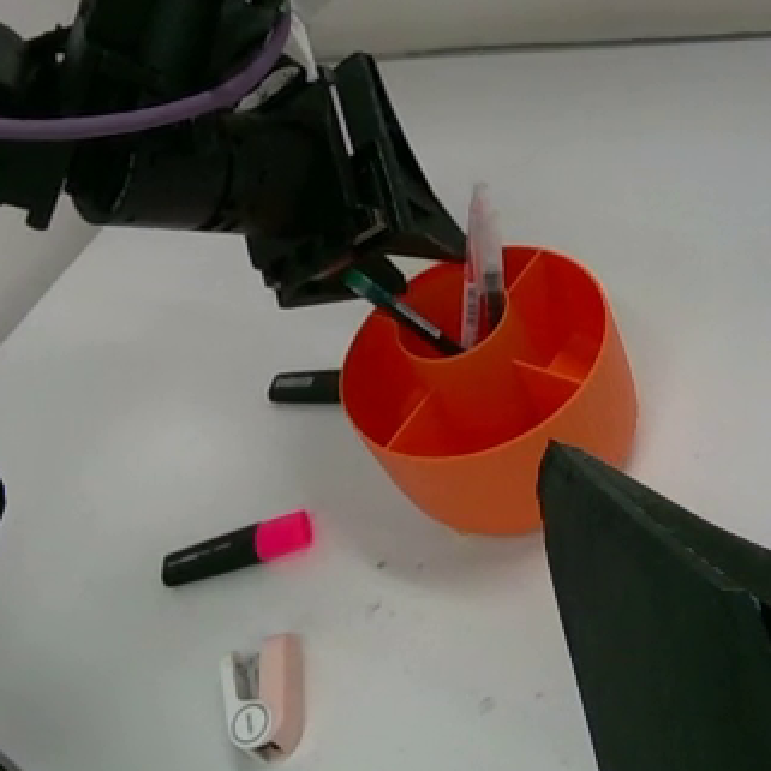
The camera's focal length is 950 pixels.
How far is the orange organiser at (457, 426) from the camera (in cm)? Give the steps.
Physical span ≈ 13.2 cm
Opposite edges: (377, 458), (619, 341)
Span in the image = √((619 - 377)² + (458 - 341)²) = 269 px
Distance = focal length × physical span / span in the image = 950 × 13.2 / 269 = 46.6 cm
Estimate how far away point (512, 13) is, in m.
0.85
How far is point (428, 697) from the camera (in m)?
0.48
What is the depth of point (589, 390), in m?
0.45
